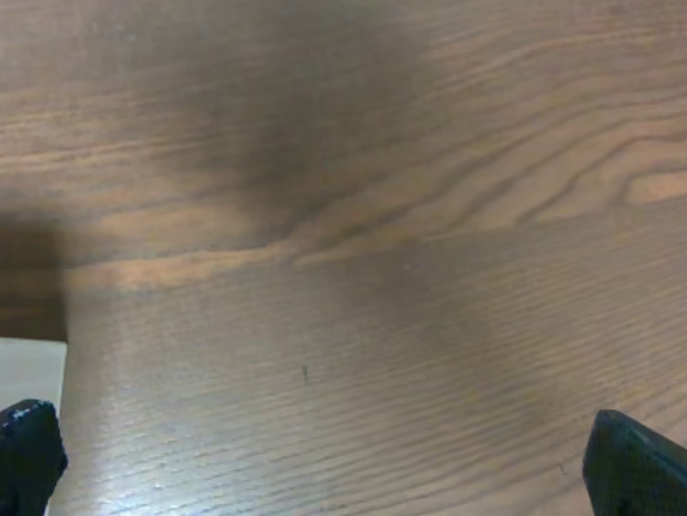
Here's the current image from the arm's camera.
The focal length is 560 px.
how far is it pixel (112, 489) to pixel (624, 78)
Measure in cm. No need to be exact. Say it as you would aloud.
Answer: Forty-one centimetres.
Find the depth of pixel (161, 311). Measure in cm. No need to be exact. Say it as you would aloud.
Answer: Thirty centimetres.
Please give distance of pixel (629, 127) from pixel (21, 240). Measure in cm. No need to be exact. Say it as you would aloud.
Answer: Thirty-nine centimetres.
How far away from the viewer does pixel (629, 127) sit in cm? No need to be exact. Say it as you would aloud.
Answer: Thirty-nine centimetres.
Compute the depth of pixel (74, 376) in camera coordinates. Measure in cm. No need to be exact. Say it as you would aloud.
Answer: Twenty-nine centimetres.
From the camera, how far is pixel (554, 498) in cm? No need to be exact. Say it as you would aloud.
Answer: Thirty-three centimetres.
